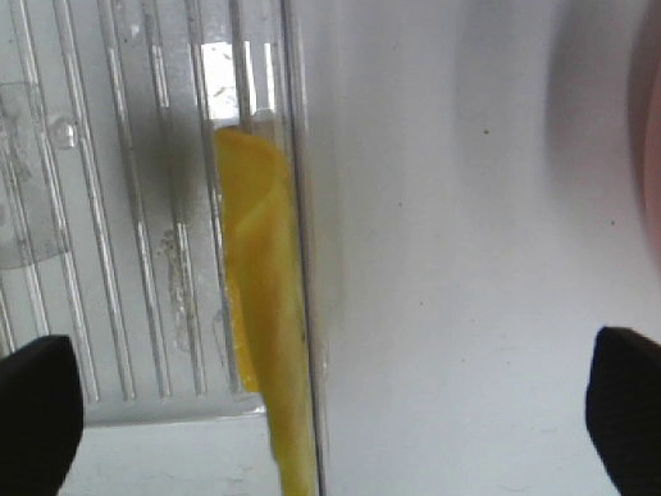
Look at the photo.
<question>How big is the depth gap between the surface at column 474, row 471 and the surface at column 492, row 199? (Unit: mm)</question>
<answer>About 32 mm</answer>
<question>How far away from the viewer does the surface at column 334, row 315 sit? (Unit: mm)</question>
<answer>About 194 mm</answer>
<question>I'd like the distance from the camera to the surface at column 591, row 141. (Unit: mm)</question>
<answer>About 178 mm</answer>
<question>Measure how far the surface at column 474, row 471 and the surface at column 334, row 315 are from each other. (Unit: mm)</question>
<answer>About 73 mm</answer>
